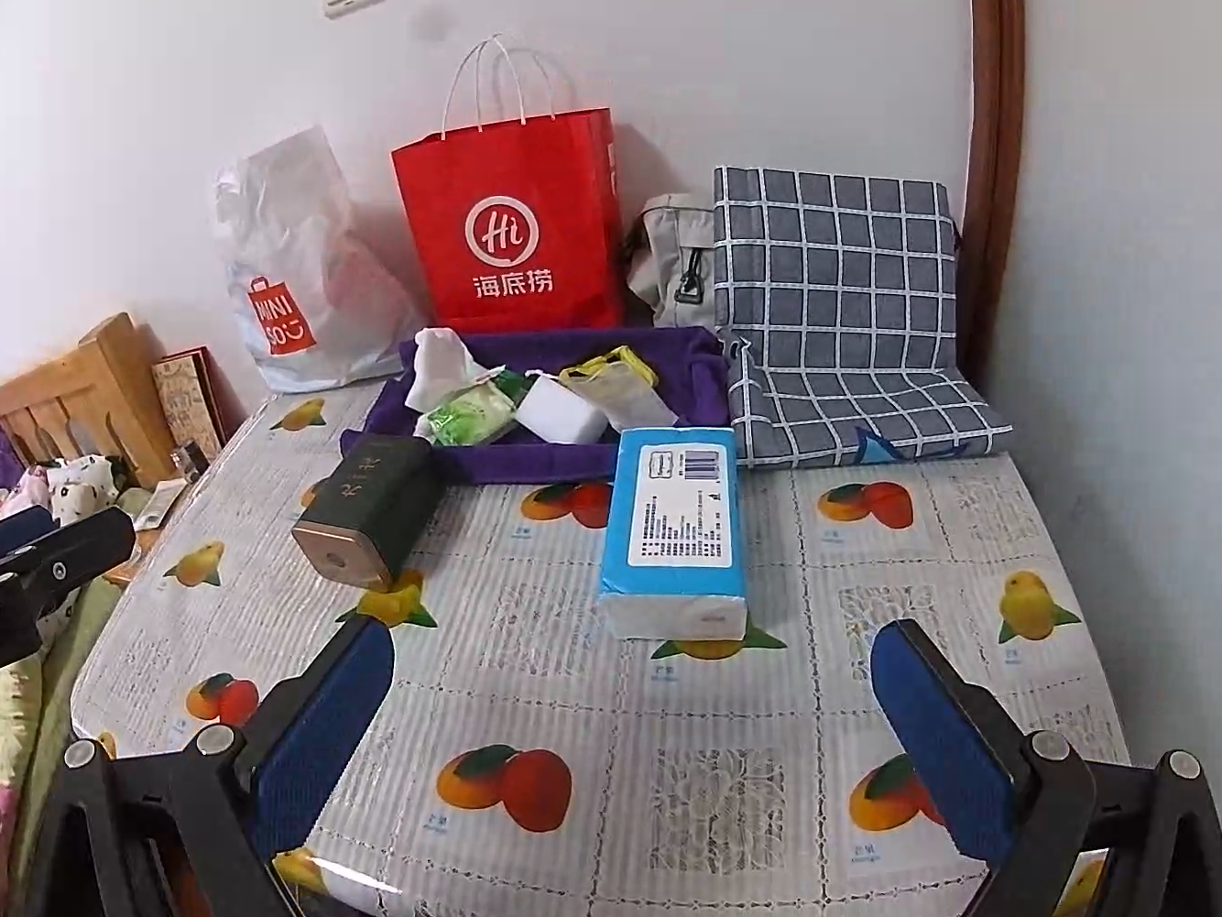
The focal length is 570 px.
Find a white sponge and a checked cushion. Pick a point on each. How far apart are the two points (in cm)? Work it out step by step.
White sponge: at (561, 408), depth: about 49.8 cm
Checked cushion: at (841, 293), depth: about 53.4 cm
Difference across the image: about 30.3 cm
Depth difference = 53.4 - 49.8 = 3.6 cm
Total distance = sqrt(difference across the image^2 + depth difference^2) = sqrt(30.3^2 + 3.6^2) = 30.5 cm
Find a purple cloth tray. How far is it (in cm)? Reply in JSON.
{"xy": [695, 358], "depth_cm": 55.6}
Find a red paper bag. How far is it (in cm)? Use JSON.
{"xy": [511, 229], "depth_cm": 57.8}
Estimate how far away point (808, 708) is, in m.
0.314
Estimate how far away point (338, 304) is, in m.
0.563
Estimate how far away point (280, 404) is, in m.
0.651
